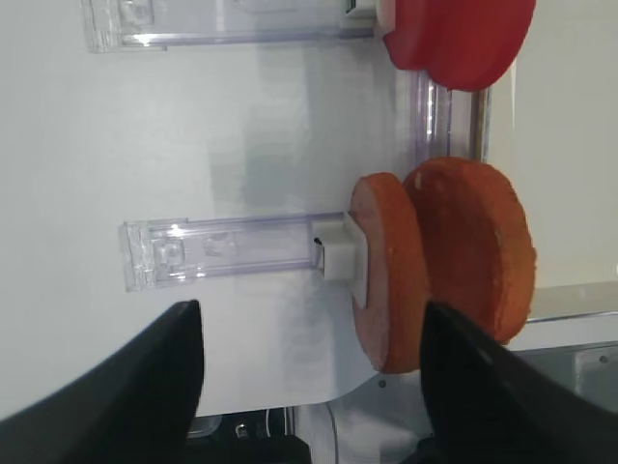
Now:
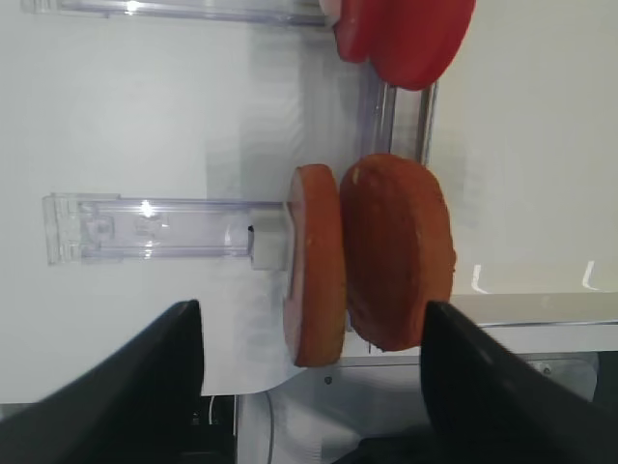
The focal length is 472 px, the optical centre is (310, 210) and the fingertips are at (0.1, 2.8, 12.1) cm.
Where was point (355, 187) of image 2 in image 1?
[419, 192]
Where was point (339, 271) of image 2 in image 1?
[422, 276]
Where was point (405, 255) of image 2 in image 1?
[483, 256]
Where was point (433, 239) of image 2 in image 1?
[512, 238]
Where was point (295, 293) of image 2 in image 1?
[375, 301]
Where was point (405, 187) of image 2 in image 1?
[477, 187]
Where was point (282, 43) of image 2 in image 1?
[333, 58]
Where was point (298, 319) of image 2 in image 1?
[384, 326]
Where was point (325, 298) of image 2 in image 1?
[411, 304]
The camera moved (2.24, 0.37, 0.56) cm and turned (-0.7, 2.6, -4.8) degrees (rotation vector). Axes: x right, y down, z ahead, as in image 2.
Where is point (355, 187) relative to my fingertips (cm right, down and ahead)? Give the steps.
In image 1: (419, 192)
Lens distortion: small
With the camera's turn undone = (419, 192) rotated by (0.7, -2.6, 4.8) degrees = (398, 195)
Shift in x = 398 - 355 = 43 px
Pixels from centre = 398 - 310 = 88 px
Depth = (focal length × move right - pixels from centre × move ahead) / shift = (472 × 2.24 - 88 × 0.56) / 43 = (1057.28 - 49.28) / 43 = 1008 / 43 = 23.4 cm
Right of the camera = (x - centre x) × depth / focal length = (355 - 310) × 23.4 / 472 = 2.2 cm
Down from the camera = (y - centre y) × depth / focal length = (187 - 210) × 23.4 / 472 = -1.1 cm
From the fingertips = (right, down, depth) - fingertips = (2.2, -1.1, 23.4) - (0.1, 2.8, 12.1) = (2.1, -3.9, 11.3) cm
Between the fingers? no
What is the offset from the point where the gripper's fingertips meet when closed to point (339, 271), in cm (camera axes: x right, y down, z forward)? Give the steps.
In image 1: (422, 276)
Lens distortion: small
With the camera's turn undone = (422, 276) rotated by (0.7, -2.6, 4.8) degrees = (394, 278)
Shift in x = 394 - 339 = 55 px
Pixels from centre = 394 - 310 = 84 px
Depth = (focal length × move right - pixels from centre × move ahead) / shift = (472 × 2.24 - 84 × 0.56) / 55 = (1057.28 - 47.04) / 55 = 1010.24 / 55 = 18.4 cm
Right of the camera = (x - centre x) × depth / focal length = (339 - 310) × 18.4 / 472 = 1.1 cm
Down from the camera = (y - centre y) × depth / focal length = (271 - 210) × 18.4 / 472 = 2.4 cm
From the fingertips = (right, down, depth) - fingertips = (1.1, 2.4, 18.4) - (0.1, 2.8, 12.1) = (1.0, -0.4, 6.3) cm
Between the fingers? no
